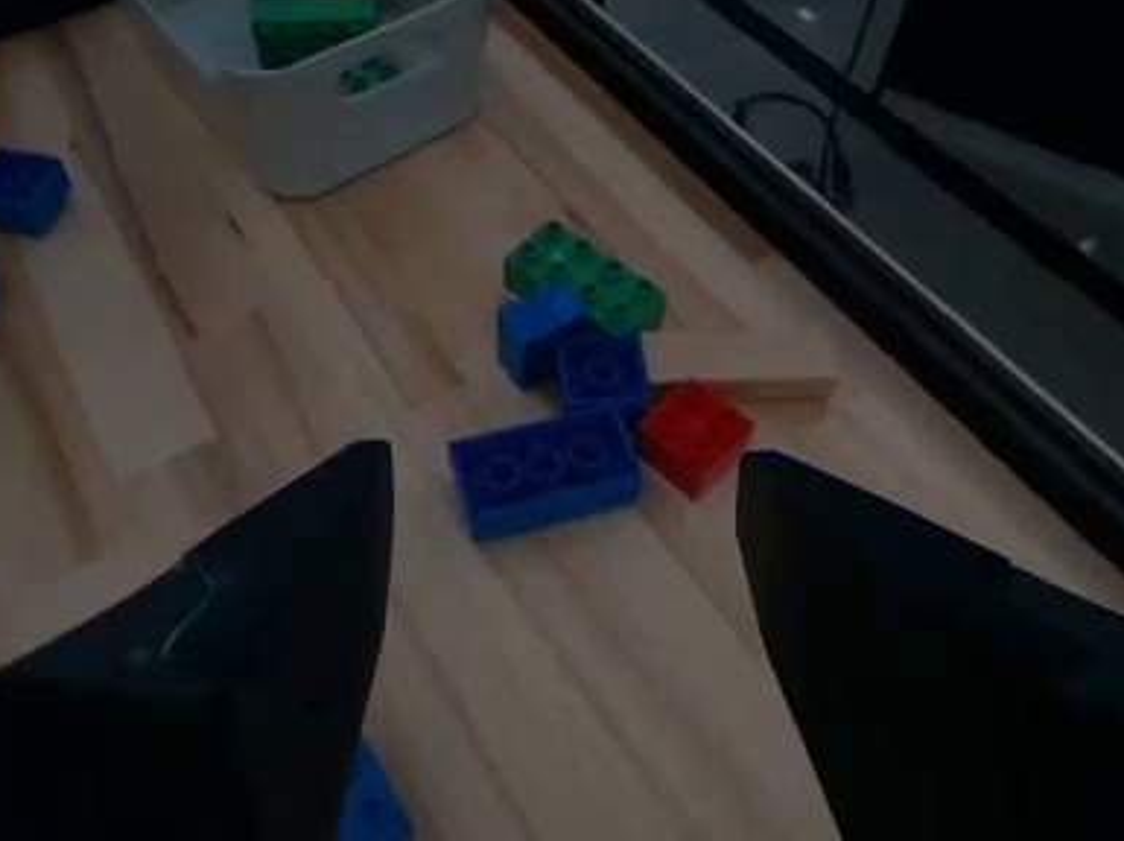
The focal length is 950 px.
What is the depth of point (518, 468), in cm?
33.9
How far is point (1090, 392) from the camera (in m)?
1.380
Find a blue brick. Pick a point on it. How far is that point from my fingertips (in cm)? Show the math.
Where the fingertips would meet: pixel (577, 481), depth ~ 10.9 cm
Blue brick: pixel (547, 471), depth ~ 34.2 cm
Ahead = object depth - fingertip depth = 34.2 - 10.9 = 23.3 cm
Right of the fingertips ~ 1.2 cm
Down from the fingertips ~ 3.6 cm
Distance = sqrt(ahead**2 + right**2 + down**2) = sqrt(23.3**2 + 1.2**2 + 3.6**2) = 23.6 cm
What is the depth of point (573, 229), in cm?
43.9
